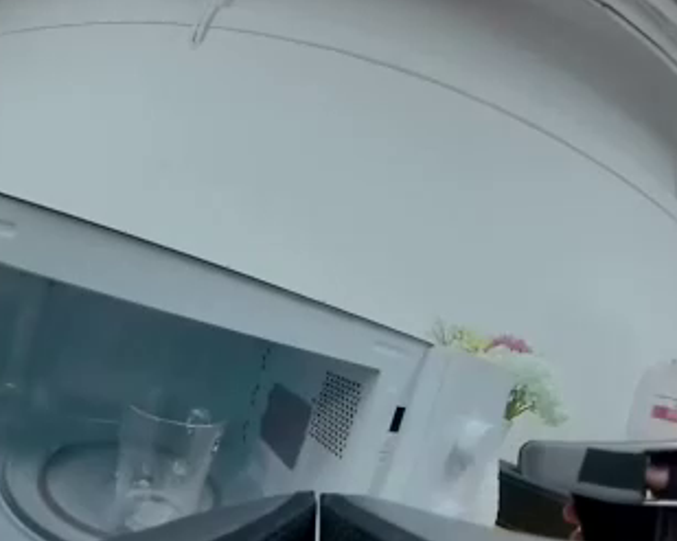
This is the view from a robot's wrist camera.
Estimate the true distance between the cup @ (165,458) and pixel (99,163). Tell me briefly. roughly 131.3 cm
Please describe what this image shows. A transparent container stands inside a white microwave, with flowers visible to the right and dark gripper jaws at the bottom edge.
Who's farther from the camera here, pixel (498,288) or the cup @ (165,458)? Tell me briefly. Pixel (498,288), I'd say.
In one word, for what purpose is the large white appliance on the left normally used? Heating
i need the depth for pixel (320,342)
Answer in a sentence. That's 21.4 cm.
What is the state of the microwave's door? It is open.
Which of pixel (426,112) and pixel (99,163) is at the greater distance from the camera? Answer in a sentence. It would be pixel (426,112).
